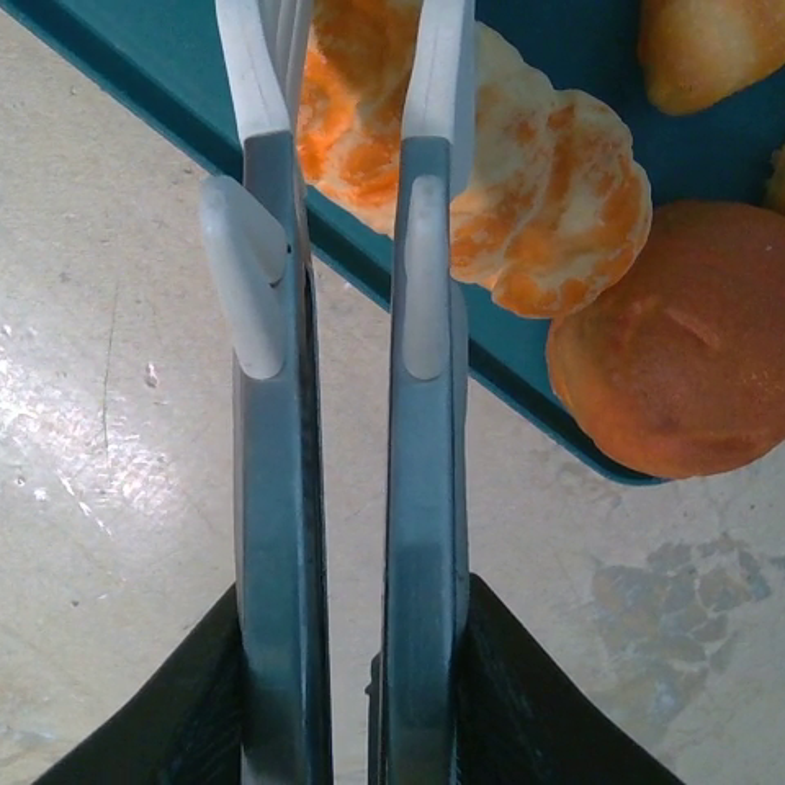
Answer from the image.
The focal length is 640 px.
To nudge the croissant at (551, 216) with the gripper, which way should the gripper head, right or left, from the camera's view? Right.
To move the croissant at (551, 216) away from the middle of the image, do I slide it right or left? Right.
